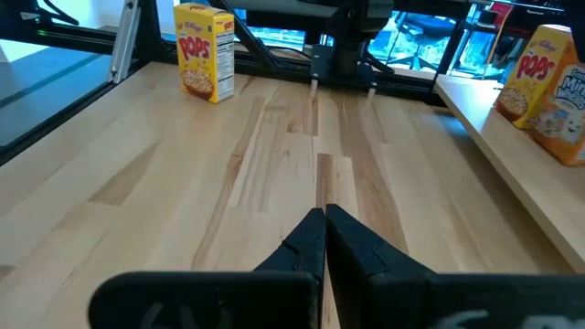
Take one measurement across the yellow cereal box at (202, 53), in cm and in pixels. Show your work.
Real span: about 8.3 cm
Edges: (177, 53), (233, 53)
Span in pixels = 233 - 177 = 56 px
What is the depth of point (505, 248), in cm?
29.3
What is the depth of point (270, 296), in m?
0.04
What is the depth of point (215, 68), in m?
0.42
